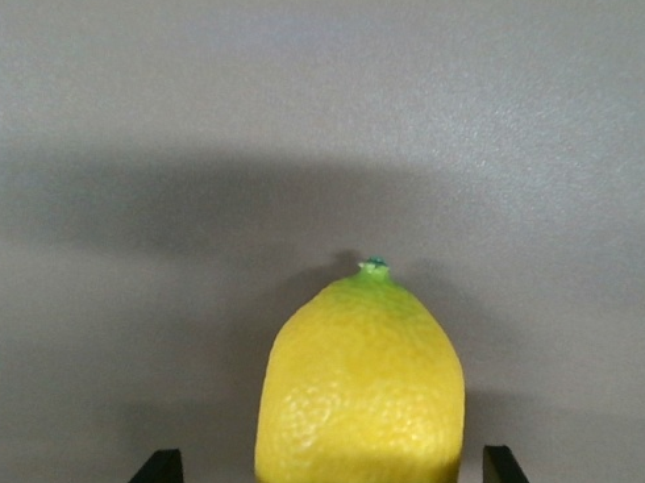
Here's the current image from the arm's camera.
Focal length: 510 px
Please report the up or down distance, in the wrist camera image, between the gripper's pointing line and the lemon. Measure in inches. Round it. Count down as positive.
-1
